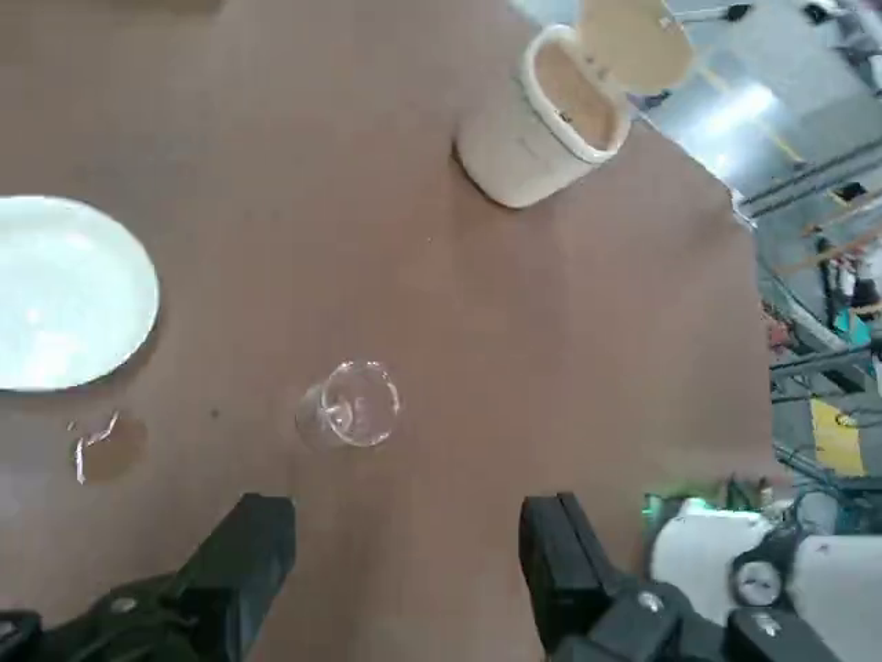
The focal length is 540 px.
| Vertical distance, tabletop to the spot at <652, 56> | 19.0 cm |
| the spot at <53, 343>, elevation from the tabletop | 1.9 cm |
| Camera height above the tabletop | 41.5 cm |
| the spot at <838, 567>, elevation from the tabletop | 19.2 cm |
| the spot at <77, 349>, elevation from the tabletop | 2.9 cm |
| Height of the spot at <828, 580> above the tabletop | 18.5 cm |
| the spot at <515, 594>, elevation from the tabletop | 0.0 cm |
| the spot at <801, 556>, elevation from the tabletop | 16.4 cm |
